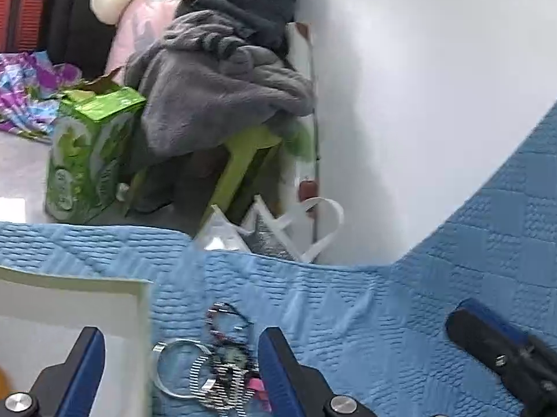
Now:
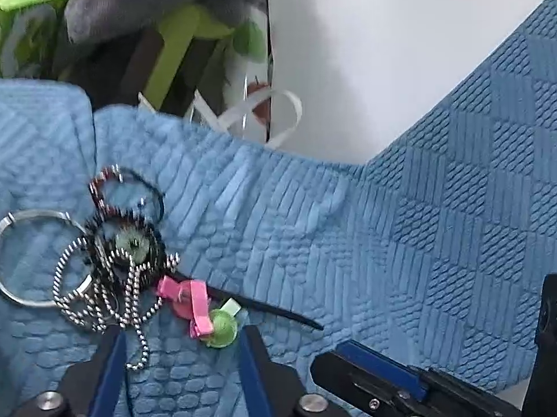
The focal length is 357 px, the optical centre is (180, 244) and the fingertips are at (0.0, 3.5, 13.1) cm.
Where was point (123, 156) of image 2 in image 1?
[223, 294]
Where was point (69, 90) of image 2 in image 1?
[179, 237]
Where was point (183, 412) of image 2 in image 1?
out of view
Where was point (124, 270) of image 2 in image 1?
[231, 374]
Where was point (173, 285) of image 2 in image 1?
[259, 382]
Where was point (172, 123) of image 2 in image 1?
[251, 261]
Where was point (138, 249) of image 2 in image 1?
[240, 362]
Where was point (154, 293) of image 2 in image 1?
[248, 387]
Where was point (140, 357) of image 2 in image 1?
out of view
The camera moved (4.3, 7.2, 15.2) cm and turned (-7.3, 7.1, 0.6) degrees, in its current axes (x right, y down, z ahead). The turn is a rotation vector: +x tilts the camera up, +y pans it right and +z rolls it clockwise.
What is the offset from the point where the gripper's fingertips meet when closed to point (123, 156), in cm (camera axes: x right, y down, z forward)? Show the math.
In image 1: (223, 294)
Lens distortion: small
Corrected for the turn = (223, 294) rotated by (7.3, -7.1, -0.6) degrees = (179, 248)
Shift in y = 248 - 156 = 92 px
Pixels from centre = 248 - 244 = 4 px
Depth = (focal length * move down - pixels from centre * move ahead) / shift = (357 * 7.2 - 4 * 15.2) / 92 = (2570.4 - 60.8) / 92 = 2509.6 / 92 = 27.3 cm
Right of the camera ~ -4.5 cm
Down from the camera ~ -6.9 cm
From the fingertips = (right, down, depth) - fingertips = (-4.5, -6.9, 27.3) - (0.0, 3.5, 13.1) = (-4.5, -10.4, 14.2) cm
If I closed now, would that point be between the fingertips? no
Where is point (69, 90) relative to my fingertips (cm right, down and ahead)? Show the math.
In image 1: (179, 237)
Lens distortion: too large to triangulate
Depth ~ 28.9 cm
Right of the camera ~ -10.0 cm
Down from the camera ~ -13.8 cm
From the fingertips = (right, down, depth) - fingertips = (-10.0, -13.8, 28.9) - (0.0, 3.5, 13.1) = (-10.0, -17.3, 15.8) cm
If I closed now, would that point be between the fingertips? no
